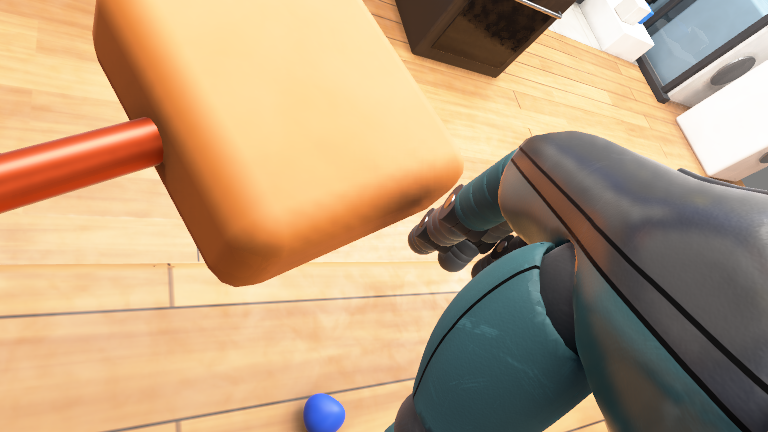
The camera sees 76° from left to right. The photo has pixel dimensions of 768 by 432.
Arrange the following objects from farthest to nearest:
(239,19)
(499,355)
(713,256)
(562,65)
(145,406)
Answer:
(562,65) > (145,406) > (239,19) > (499,355) > (713,256)

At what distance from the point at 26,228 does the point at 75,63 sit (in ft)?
1.82

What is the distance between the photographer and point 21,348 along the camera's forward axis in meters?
0.39

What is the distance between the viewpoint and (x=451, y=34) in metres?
2.33

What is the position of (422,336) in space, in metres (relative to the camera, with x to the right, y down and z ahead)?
(0.047, 0.147, 0.599)

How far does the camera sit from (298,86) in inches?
7.76

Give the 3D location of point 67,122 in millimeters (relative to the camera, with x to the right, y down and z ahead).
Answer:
(-880, -260, 1366)

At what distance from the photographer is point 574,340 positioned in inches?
3.27

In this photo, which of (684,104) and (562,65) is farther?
(684,104)

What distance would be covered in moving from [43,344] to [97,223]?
1009 millimetres

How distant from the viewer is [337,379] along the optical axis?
515 millimetres

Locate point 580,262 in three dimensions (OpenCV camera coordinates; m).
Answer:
(0.032, 0.008, 0.080)

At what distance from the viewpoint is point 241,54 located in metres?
0.19

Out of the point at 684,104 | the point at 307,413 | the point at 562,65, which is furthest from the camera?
the point at 684,104

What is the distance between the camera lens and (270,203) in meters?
0.17

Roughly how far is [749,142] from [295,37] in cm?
429.5

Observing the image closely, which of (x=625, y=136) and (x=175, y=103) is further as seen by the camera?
(x=625, y=136)

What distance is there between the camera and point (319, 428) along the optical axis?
452 millimetres

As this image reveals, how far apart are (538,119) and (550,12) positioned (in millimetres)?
670

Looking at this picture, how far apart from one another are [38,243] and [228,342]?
995 mm

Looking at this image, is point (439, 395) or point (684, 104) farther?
point (684, 104)

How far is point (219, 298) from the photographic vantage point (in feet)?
1.61

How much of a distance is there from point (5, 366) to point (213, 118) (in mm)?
346
